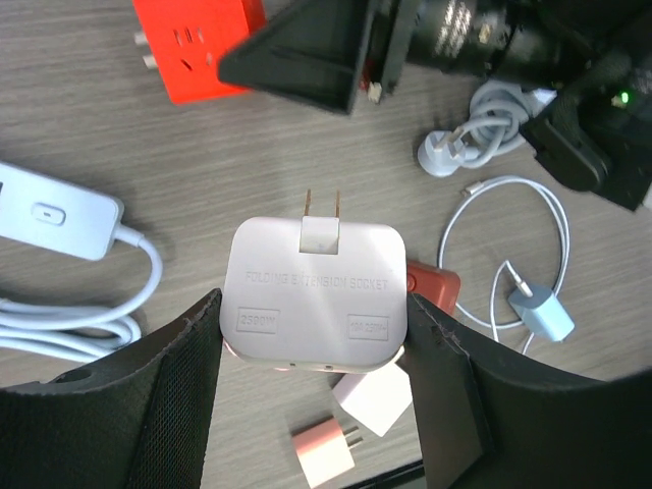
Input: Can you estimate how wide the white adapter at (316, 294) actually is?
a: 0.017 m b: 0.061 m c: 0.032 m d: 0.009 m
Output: b
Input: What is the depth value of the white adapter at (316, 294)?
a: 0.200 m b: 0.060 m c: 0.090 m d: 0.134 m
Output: d
